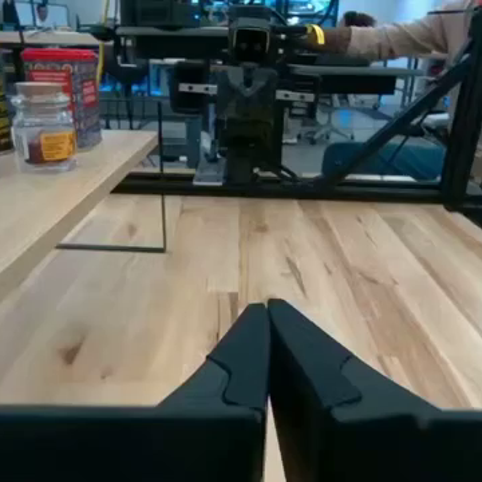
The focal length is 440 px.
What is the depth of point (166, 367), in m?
0.367
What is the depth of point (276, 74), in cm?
53.0
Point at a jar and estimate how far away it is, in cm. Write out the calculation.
Position in the image: (44, 131)
Edge pixels: (42, 84), (46, 171)
Span in pixels = √((46 - 42)² + (171 - 84)²) = 87 px
Actual span ≈ 6.0 cm
Distance from the camera = focal length × actual span / span in pixels = 440 × 6.0 / 87 = 30.3 cm
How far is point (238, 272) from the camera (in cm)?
52.9
